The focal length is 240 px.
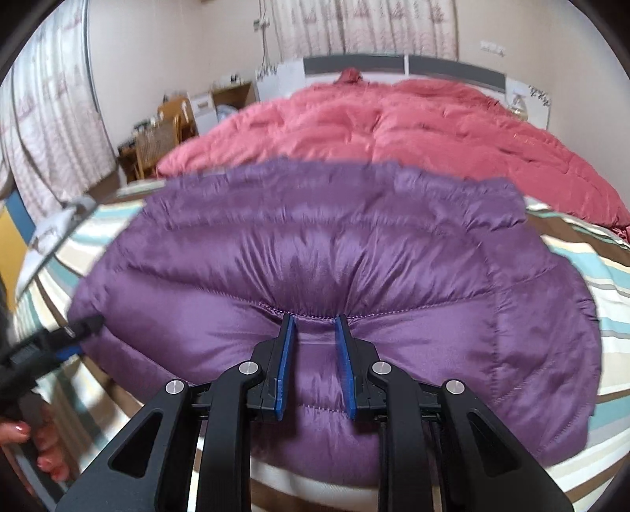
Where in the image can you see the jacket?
[315,245]

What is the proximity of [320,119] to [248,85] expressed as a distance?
7.009ft

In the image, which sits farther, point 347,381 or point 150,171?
point 150,171

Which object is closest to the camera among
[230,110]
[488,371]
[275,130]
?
[488,371]

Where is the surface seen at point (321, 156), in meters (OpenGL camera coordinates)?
(0.011, 0.223, -0.472)

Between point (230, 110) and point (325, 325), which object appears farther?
point (230, 110)

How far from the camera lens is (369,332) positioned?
11.8cm

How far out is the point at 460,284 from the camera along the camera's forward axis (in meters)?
0.124

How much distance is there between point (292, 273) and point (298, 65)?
7.964 feet

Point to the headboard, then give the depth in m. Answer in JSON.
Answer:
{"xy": [393, 65], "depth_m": 1.469}

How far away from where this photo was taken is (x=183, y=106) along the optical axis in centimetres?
143.4

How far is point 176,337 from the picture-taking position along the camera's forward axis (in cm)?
10.6

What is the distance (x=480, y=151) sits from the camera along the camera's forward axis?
0.431m

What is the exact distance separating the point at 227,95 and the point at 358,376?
8.795ft

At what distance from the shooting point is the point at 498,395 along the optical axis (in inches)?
3.13

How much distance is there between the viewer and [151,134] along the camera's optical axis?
1.098 m

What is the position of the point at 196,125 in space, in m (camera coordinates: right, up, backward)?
(-0.978, 1.129, -1.571)

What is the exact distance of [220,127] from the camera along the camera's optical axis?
753 mm

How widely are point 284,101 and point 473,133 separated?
73.5cm

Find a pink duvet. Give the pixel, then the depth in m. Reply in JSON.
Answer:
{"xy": [393, 127], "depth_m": 0.563}
